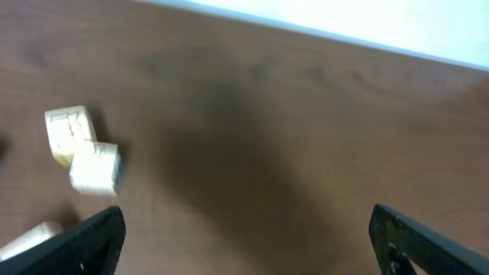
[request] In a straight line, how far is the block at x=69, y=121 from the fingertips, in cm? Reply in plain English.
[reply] The Euclidean distance from the gripper fingertips to the block at x=69, y=121 is 18.9 cm.
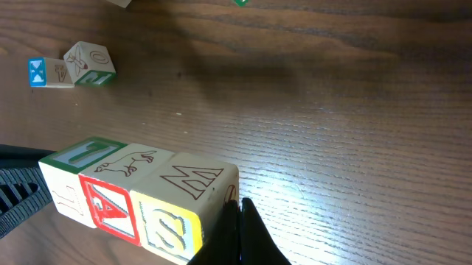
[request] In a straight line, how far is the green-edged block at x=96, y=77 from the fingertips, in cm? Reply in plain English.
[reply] The Euclidean distance from the gripper fingertips to the green-edged block at x=96, y=77 is 21.4 cm.
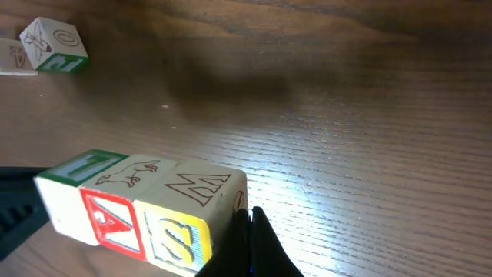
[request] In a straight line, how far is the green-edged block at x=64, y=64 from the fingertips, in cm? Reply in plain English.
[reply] The Euclidean distance from the gripper fingertips to the green-edged block at x=64, y=64 is 20.8 cm.
